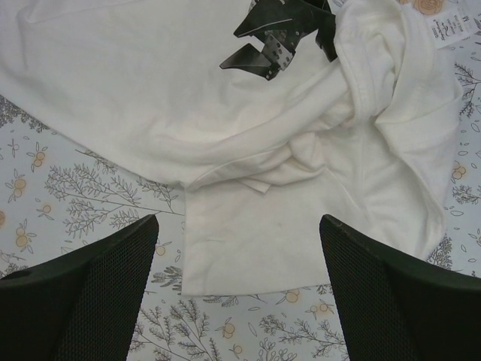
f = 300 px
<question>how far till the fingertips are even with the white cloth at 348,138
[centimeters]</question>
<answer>about 13.8 cm</answer>
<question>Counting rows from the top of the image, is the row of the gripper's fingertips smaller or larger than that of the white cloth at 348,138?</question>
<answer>larger</answer>
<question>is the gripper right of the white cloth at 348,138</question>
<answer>no</answer>
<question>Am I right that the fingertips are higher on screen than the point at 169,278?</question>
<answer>yes</answer>
